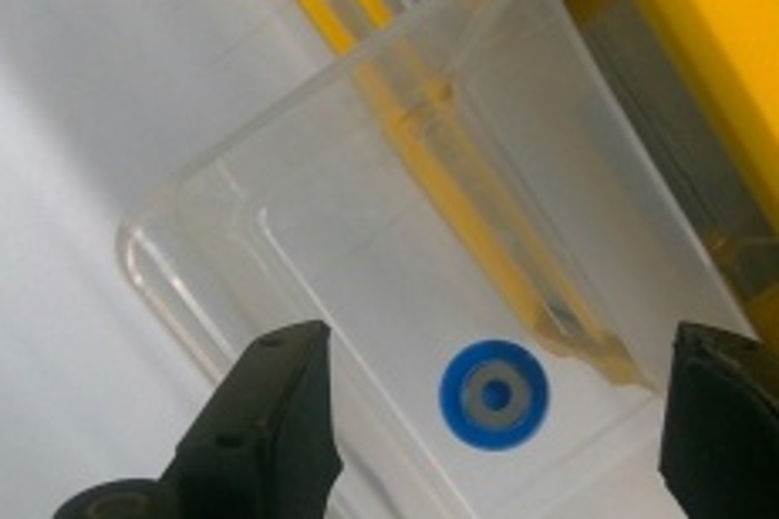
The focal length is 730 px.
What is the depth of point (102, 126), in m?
0.374
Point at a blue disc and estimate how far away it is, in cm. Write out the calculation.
Position in the image: (494, 392)
Edges: (440, 395), (547, 395)
Apparent span = 547 - 440 = 107 px
True span ≈ 2.9 cm
Distance from the camera = focal length × true span / apparent span = 730 × 2.9 / 107 = 19.8 cm
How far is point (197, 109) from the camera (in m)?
0.379
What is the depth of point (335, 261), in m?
0.402
